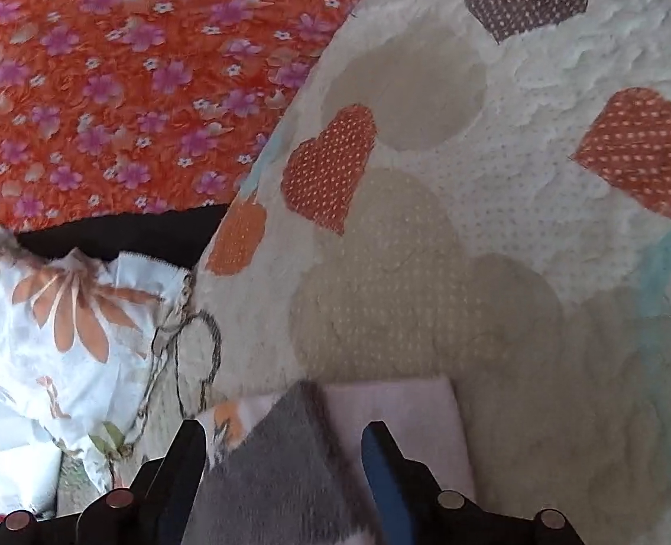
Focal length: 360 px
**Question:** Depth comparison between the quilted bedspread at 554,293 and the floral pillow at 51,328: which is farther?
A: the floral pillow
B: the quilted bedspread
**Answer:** A

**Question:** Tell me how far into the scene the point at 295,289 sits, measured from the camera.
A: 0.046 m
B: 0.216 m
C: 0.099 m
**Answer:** B

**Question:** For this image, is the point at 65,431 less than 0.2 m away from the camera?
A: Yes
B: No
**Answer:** B

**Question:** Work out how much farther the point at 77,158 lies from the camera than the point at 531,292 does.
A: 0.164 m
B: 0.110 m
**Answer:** A

